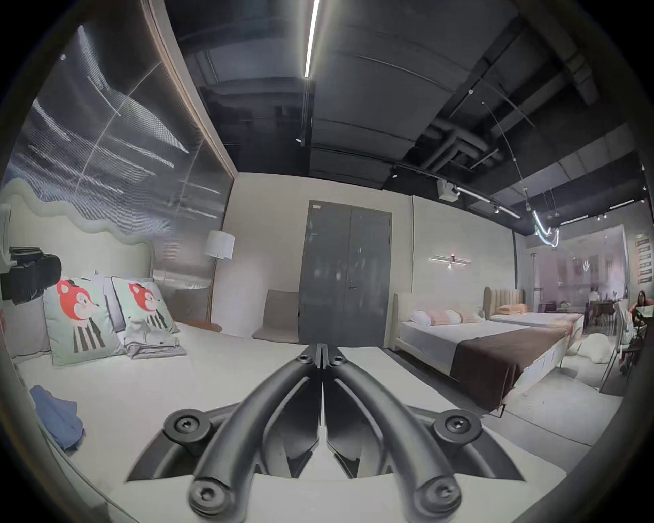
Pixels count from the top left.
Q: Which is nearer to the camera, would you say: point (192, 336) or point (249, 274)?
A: Point (192, 336).
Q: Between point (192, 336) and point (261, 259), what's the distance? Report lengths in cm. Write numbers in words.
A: One hundred ninety-two centimetres.
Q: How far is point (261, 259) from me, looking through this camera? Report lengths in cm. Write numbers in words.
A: Two hundred eighty-three centimetres.
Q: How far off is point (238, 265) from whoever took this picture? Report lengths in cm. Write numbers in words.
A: Two hundred seventy-six centimetres.
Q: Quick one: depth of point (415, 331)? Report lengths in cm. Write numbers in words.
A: Two hundred thirty centimetres.
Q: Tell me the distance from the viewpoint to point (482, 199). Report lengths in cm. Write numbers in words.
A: Two hundred sixty-four centimetres.
